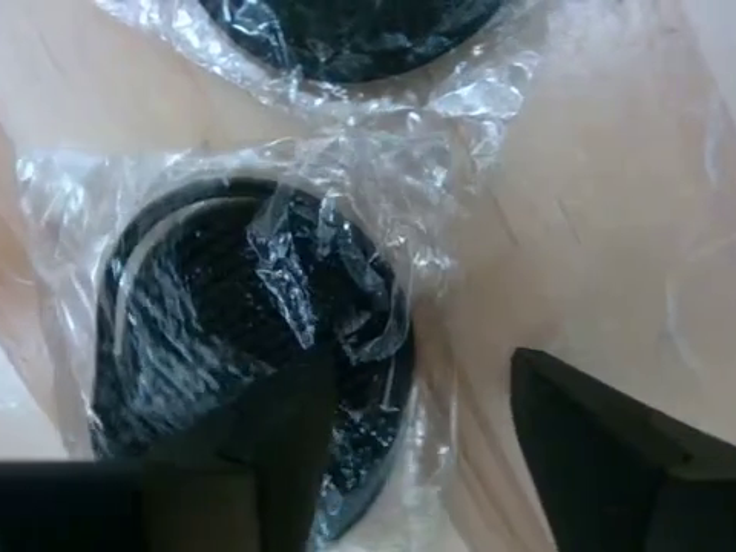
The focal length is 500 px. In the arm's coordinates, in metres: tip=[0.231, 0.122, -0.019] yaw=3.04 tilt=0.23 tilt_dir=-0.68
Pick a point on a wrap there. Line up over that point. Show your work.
Wrap there: pixel (368, 330)
Spot straight below the gripper: (424, 363)
Offset right in the image: about -0.010 m
Offset up in the image: about 0.011 m
Image right, in the arm's axes = (cos(yaw), sin(yaw)) = (cos(3.04), sin(3.04)) = (-0.995, 0.101)
Image up, in the arm's axes = (-sin(yaw), cos(yaw)) = (-0.101, -0.995)
Move = offset right * image right + offset up * image up = -0.010 * (-0.995, 0.101) + 0.011 * (-0.101, -0.995) = (0.009, -0.012) m
Target = tip + move = (0.231, 0.122) + (0.009, -0.012) = (0.240, 0.110) m
Length of the move = sqrt(0.009^2 + (-0.012)^2) = 0.015 m
Lined up before the move (within 0.02 m)? 0.015 < 0.02, so yes
